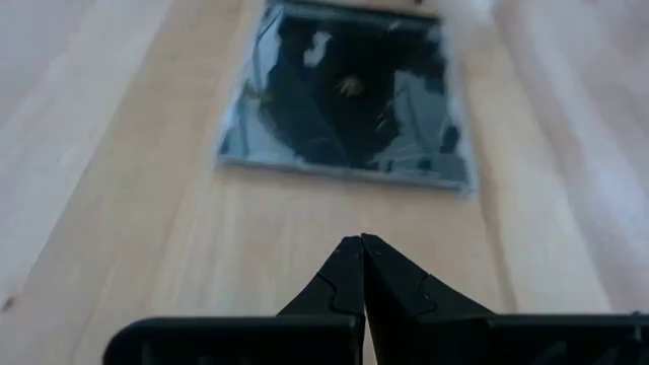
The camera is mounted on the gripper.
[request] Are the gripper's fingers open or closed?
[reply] The gripper looks closed, with its fingertips together.
[request] How much farther into the scene does the point at (624, 133) lie than the point at (437, 171)?
[reply] 3.5 centimeters more distance.
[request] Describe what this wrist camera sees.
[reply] A flat, dark, squarish item with a shiny surface, which looks like a CD case, lies on a pale wooden surface. The black gripper fingers reach in from the bottom of the view, and the image is somewhat blurry.
[request] How far off is the point at (143, 14) from the dark squarish jewel case located at (349, 101)?
[reply] Just about 15.8 centimeters.
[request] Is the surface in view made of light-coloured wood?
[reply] Yes, it looks like pale wood with visible grain.
[request] Along the viewing direction, how far away is the dark squarish jewel case located at (349, 101)?
[reply] About 19.1 centimeters.
